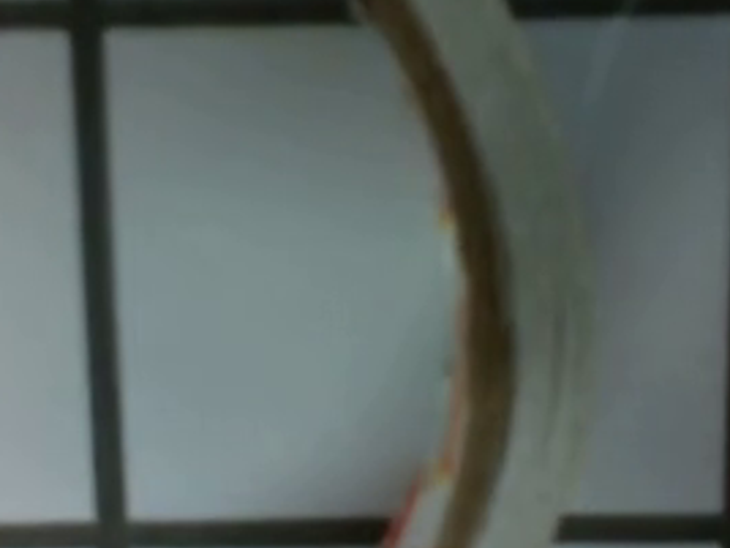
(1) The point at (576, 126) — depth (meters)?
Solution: I'd estimate 0.126 meters.
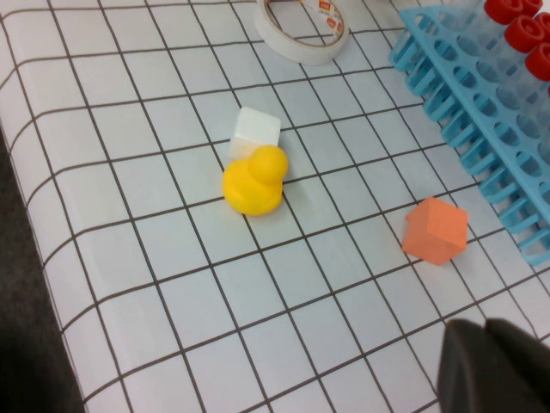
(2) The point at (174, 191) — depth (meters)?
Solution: I'd estimate 0.383 meters.
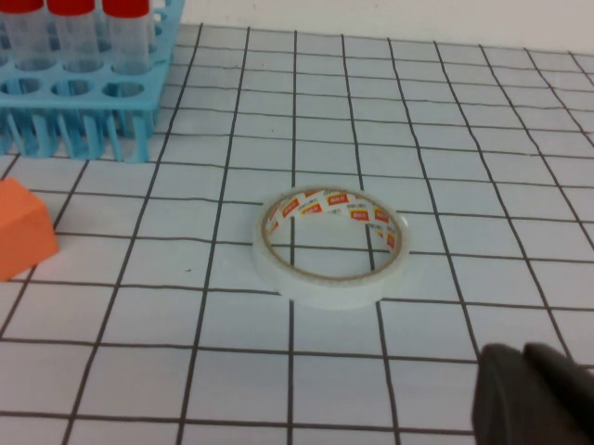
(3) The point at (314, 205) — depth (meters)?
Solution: I'd estimate 0.373 meters.
